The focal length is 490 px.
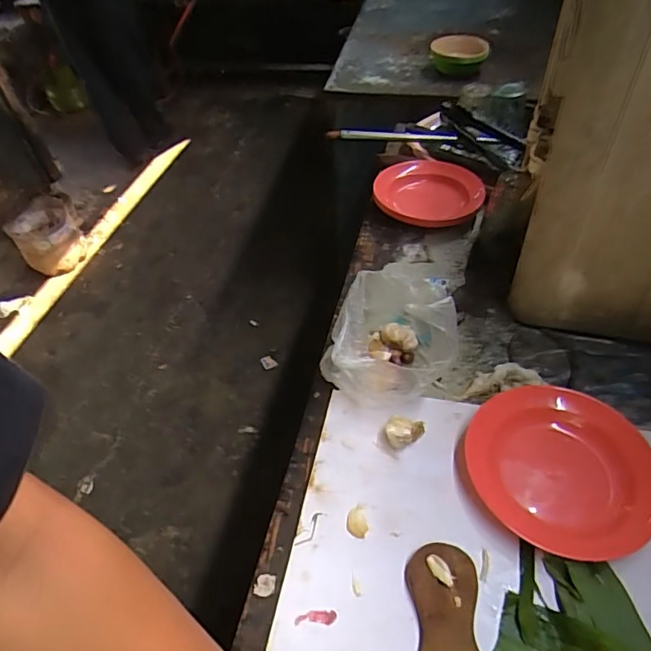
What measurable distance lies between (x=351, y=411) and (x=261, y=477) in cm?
77.7

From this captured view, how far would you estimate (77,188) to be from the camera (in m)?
2.321

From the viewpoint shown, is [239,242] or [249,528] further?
[239,242]

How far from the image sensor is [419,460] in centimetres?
60.8

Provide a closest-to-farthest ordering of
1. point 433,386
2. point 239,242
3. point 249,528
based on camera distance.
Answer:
point 433,386 → point 249,528 → point 239,242

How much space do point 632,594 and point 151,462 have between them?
1220 mm

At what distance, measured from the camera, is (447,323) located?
0.574 m

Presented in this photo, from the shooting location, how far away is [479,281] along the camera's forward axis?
2.738ft

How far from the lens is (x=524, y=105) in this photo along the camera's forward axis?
41.81 inches

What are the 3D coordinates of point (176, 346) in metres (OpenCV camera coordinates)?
(-0.519, 0.074, 1.696)

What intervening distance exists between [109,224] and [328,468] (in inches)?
76.81

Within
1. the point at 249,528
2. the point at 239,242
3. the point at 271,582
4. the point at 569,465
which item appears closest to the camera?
the point at 271,582

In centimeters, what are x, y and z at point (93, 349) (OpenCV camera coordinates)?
(-81.7, 8.5, 171.6)

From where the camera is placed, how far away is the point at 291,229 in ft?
6.732

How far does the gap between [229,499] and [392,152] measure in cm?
99.3

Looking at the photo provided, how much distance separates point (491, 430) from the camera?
0.618 meters

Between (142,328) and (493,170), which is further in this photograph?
(142,328)

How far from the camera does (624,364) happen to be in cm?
70.0

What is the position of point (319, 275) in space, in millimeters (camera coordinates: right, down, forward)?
(-22, -191, 1879)

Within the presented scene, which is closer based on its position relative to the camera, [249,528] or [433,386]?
[433,386]

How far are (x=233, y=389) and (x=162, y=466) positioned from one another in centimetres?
31.3

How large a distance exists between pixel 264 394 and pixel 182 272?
742 mm

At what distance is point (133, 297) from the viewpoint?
191.9cm
